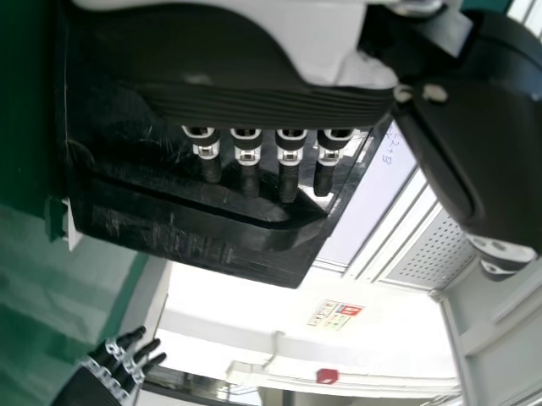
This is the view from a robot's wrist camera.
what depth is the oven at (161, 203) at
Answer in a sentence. The distance from the camera to the oven at (161, 203) is 231 mm.
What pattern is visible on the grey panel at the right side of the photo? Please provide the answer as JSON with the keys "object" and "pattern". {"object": "grey panel", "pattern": "rows of small dots or holes"}
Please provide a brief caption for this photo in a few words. Black robotic hands near a black container
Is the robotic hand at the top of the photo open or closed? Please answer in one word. Open
